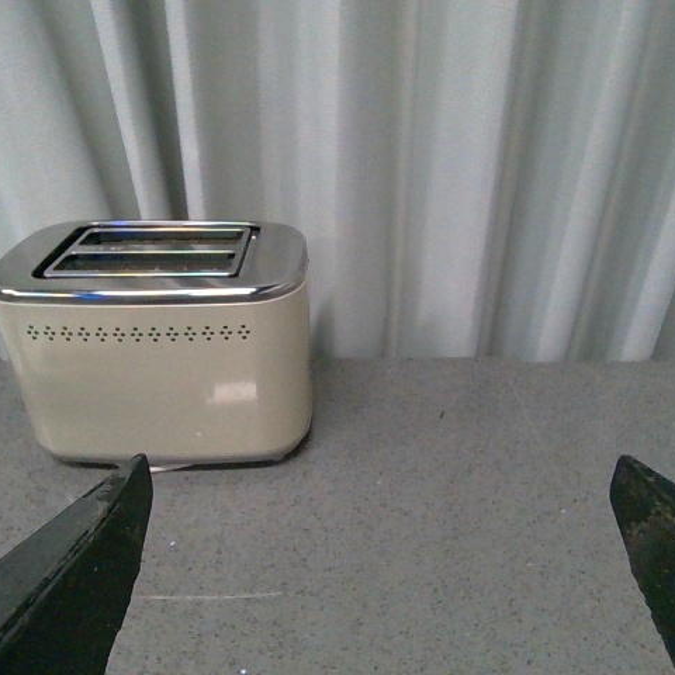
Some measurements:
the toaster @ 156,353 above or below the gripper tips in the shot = Above.
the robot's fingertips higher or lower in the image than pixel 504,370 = Lower.
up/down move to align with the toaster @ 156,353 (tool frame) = 152 millimeters down.
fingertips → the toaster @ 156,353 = 358 millimeters.
